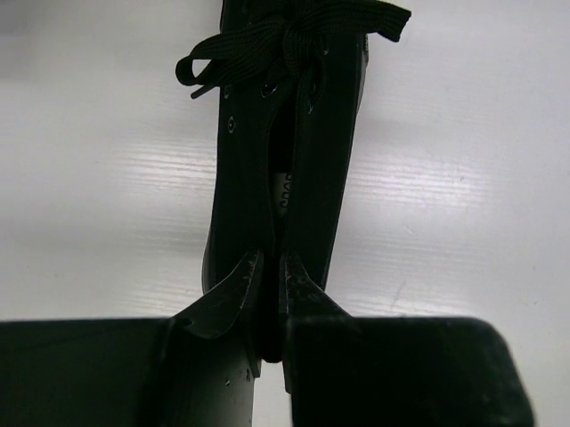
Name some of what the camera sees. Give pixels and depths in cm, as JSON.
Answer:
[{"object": "small black shoe", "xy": [285, 151], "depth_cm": 13.4}]

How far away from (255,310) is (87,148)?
0.233 metres

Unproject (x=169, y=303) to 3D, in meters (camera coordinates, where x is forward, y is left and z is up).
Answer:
(0.263, 0.089, -0.065)

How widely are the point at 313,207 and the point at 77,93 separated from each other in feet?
0.742

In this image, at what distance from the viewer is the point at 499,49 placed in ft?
0.878

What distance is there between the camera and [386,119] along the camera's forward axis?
0.873 ft

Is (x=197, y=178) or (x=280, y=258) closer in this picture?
(x=280, y=258)

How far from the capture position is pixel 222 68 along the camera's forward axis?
129mm

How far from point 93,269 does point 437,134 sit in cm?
28.2

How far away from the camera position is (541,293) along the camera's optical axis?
27.3 cm

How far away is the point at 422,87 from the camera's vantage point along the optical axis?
0.266 metres

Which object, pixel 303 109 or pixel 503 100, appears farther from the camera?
pixel 503 100

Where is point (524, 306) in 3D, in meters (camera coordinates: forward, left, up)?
(0.272, -0.187, -0.070)

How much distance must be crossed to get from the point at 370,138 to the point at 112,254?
0.215 metres

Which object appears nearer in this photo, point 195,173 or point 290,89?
point 290,89

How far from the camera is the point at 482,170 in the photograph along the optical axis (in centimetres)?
26.9

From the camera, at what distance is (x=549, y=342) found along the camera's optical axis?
273 millimetres

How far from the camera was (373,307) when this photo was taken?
0.880 feet
